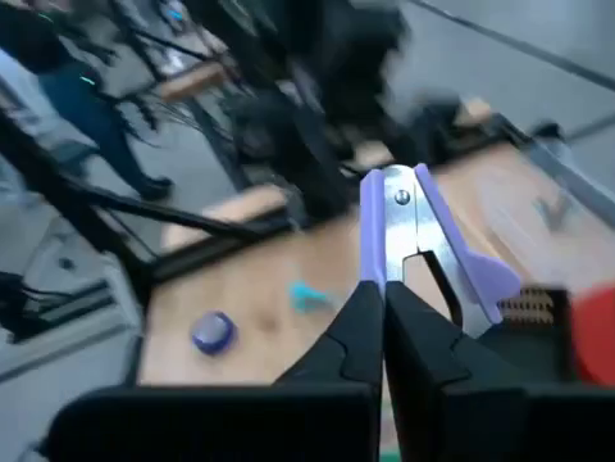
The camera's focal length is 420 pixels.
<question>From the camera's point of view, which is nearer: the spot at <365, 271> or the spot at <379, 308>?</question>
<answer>The spot at <379, 308>.</answer>
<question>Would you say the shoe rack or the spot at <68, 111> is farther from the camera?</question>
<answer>Not visible.</answer>
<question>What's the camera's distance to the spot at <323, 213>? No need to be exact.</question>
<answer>0.8 m.</answer>
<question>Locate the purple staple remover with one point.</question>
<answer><429, 244></answer>
